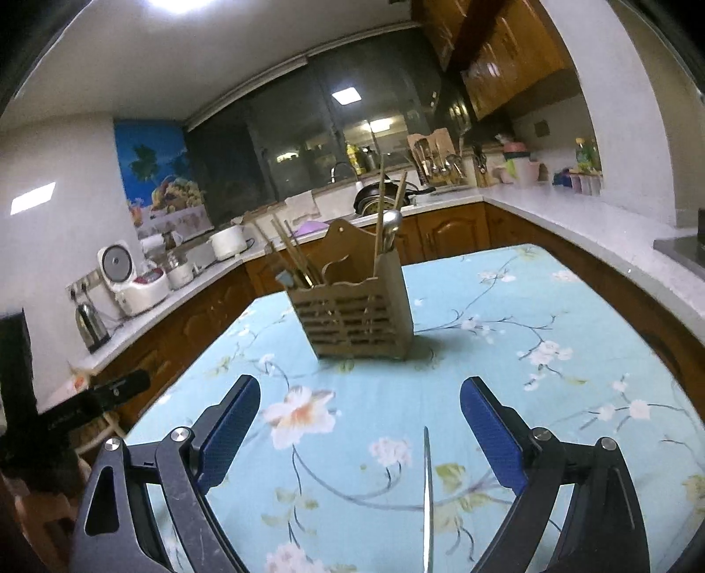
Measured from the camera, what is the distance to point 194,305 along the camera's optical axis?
1.162 m

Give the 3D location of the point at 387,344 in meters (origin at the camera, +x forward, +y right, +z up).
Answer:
(0.341, 0.036, -0.054)

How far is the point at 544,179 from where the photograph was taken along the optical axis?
1.262 metres

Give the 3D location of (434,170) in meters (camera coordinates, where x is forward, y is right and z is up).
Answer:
(1.450, 0.456, 0.793)

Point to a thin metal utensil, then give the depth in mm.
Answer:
(426, 498), 167 mm

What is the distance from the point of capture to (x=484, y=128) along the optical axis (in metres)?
1.502

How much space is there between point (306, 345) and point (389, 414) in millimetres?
224

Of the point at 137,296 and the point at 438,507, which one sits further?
the point at 137,296

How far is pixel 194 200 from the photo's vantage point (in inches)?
77.72

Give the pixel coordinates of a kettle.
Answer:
[90, 326]

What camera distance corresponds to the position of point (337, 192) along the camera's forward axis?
5.918 ft

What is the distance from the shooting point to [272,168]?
6.432 ft

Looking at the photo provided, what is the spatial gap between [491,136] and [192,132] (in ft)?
8.528

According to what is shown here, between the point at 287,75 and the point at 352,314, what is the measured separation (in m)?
2.315

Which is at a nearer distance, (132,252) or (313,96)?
(132,252)

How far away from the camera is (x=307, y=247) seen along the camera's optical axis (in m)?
1.443

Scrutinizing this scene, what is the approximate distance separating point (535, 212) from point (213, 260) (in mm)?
2044

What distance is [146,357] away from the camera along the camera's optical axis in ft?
2.765

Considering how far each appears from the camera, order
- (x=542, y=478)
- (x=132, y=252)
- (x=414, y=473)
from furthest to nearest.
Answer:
(x=132, y=252), (x=414, y=473), (x=542, y=478)
